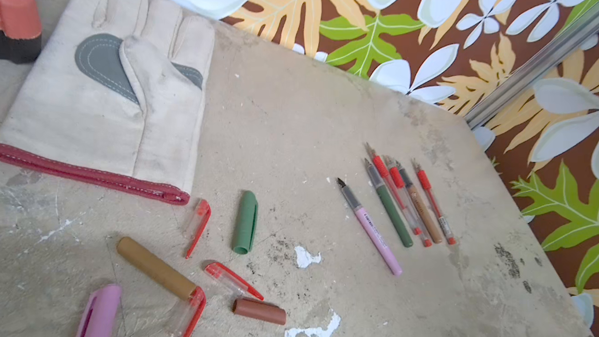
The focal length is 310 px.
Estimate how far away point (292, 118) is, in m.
0.391
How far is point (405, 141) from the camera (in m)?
0.513
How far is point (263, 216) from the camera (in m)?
0.293
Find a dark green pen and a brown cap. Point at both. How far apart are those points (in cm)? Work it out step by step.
Dark green pen: pixel (380, 186), depth ≈ 39.8 cm
Brown cap: pixel (249, 308), depth ≈ 23.3 cm
Difference in the image plane ≈ 18.2 cm
Depth difference = 39.8 - 23.3 = 16.5 cm
Straight-line distance = √(difference in the image plane² + depth difference²) = √(18.2² + 16.5²) = 24.6 cm
